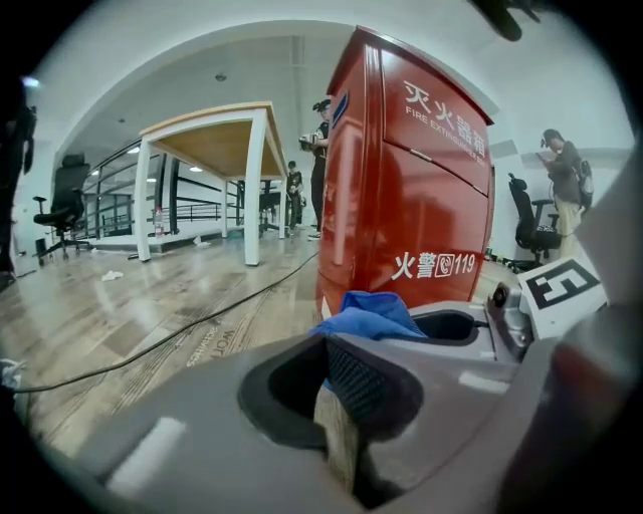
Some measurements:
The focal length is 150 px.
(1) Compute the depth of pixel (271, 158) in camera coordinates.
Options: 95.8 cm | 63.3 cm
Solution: 95.8 cm
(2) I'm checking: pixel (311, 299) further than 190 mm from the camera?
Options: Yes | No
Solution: Yes
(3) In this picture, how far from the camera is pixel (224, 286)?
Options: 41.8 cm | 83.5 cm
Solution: 41.8 cm
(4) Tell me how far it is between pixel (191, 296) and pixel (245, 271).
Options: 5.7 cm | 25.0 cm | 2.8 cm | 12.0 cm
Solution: 25.0 cm
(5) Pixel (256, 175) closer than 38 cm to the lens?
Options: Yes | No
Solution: No
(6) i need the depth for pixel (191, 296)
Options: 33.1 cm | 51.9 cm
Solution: 33.1 cm
